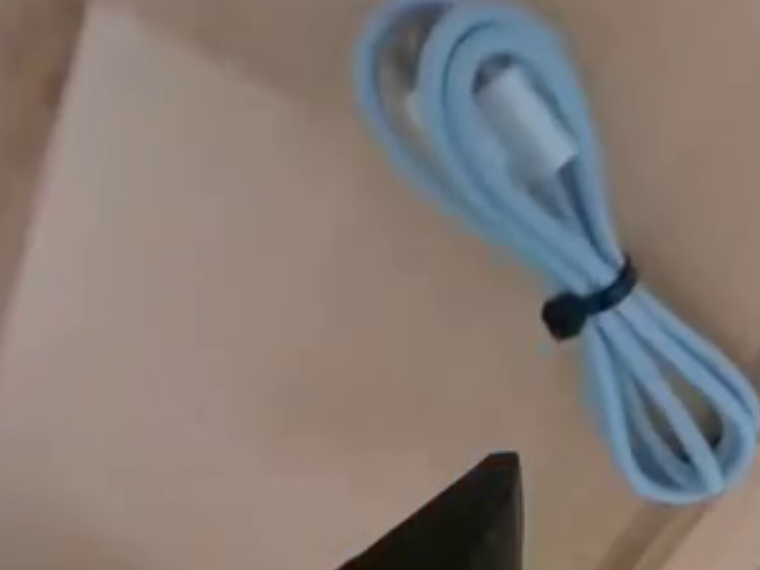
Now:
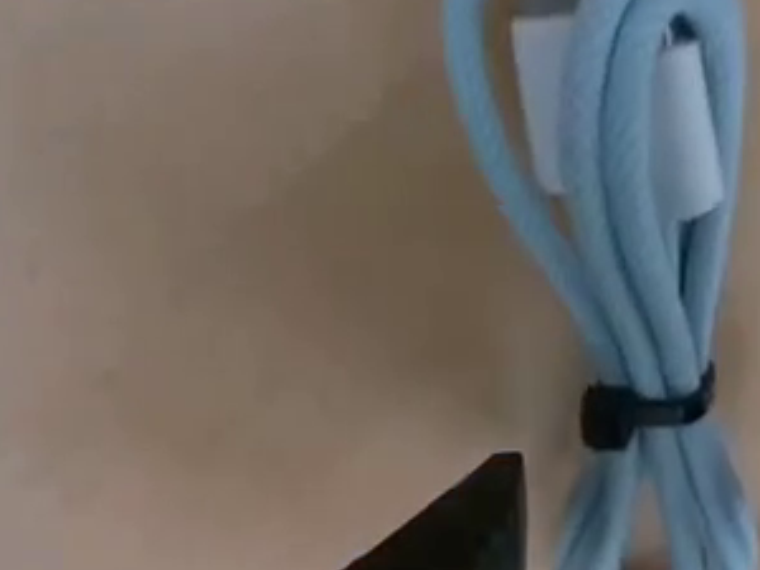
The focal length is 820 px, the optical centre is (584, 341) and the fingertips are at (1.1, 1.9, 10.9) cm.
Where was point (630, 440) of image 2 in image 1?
[584, 326]
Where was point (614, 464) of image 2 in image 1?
[584, 344]
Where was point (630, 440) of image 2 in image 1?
[584, 326]
